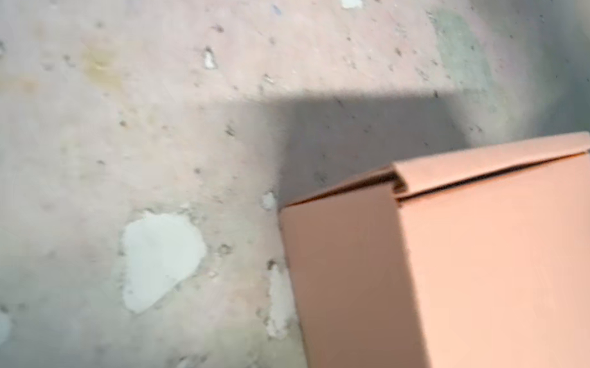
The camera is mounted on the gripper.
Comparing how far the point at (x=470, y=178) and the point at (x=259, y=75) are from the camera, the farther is the point at (x=259, y=75).
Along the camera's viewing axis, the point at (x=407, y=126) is 6.1 in out.
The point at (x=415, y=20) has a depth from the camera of 6.6 in.
